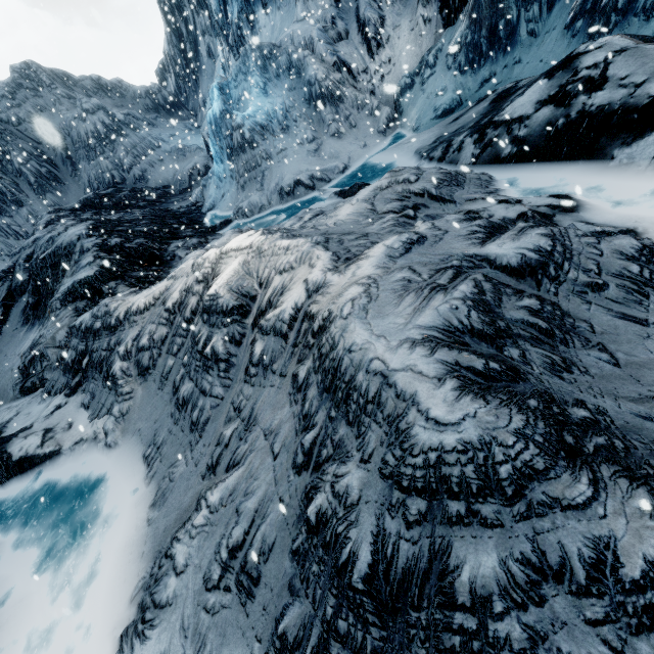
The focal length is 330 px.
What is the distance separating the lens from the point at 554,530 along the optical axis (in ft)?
5.54

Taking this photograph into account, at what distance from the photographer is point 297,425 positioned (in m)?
3.19

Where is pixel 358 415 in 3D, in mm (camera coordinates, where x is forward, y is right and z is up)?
(2527, 241, -683)

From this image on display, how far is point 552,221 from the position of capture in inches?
185

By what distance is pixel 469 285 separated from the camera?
2945mm

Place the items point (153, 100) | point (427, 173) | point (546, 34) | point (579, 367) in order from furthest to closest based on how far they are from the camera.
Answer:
1. point (153, 100)
2. point (546, 34)
3. point (427, 173)
4. point (579, 367)

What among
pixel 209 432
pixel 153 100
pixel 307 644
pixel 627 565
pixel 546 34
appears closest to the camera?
pixel 627 565

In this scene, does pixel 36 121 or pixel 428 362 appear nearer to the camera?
pixel 428 362

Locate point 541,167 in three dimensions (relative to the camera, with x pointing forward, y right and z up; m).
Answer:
(6.45, 4.22, 3.16)

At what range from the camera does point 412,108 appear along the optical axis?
12117 mm

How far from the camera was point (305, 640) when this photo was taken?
2250mm

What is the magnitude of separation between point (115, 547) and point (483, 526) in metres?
4.83

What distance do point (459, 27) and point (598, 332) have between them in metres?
13.3

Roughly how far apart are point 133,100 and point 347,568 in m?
40.0

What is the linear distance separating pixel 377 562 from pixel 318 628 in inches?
28.6

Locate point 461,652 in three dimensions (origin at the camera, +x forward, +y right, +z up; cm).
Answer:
(171, 70, -170)

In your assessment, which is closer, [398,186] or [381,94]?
[398,186]

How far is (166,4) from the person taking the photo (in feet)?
95.4

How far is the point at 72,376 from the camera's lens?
7840 millimetres

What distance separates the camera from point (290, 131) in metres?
13.0

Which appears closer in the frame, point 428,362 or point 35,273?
point 428,362

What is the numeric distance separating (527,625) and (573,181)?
22.3ft

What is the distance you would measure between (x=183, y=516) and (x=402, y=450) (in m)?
3.11
